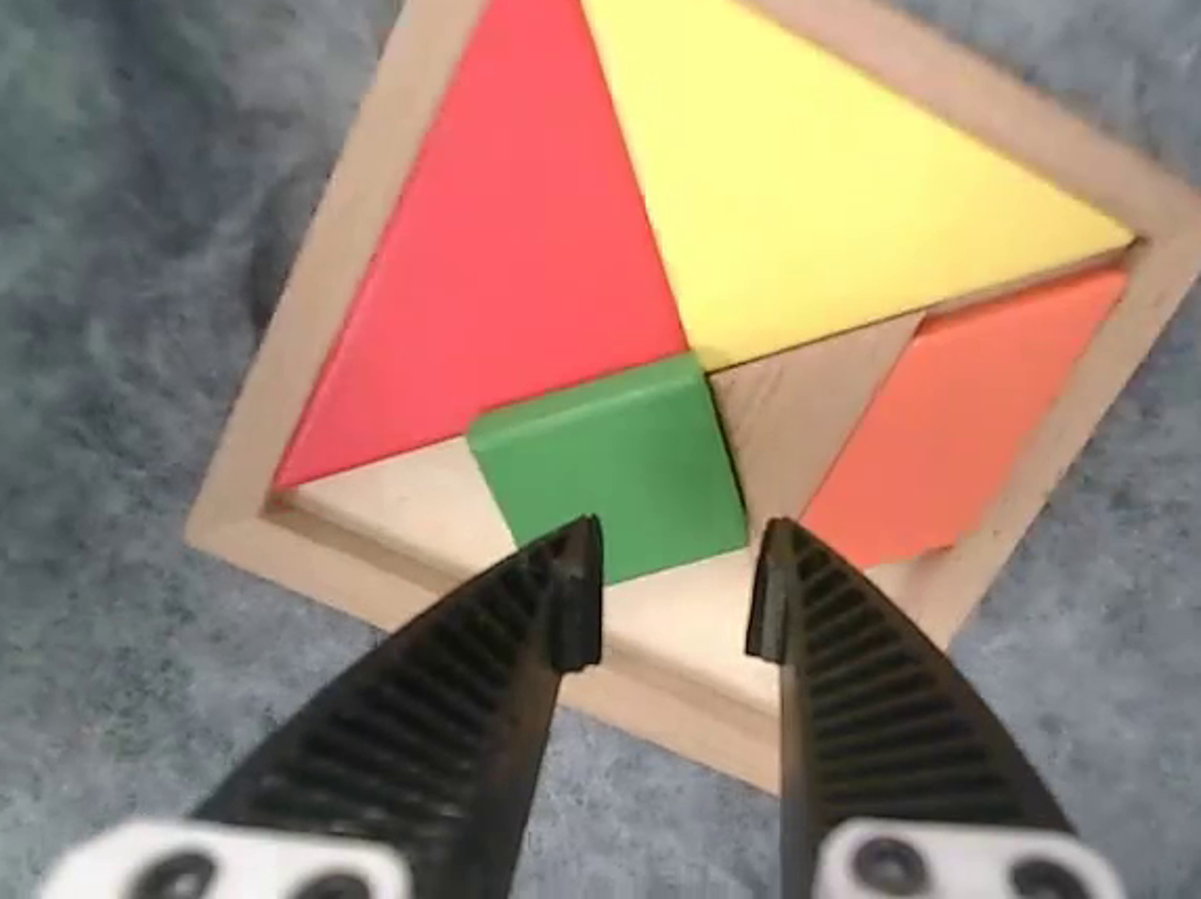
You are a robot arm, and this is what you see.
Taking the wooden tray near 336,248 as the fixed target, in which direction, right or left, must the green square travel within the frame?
Left
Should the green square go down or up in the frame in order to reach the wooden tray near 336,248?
Up
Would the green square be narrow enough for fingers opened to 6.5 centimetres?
Yes
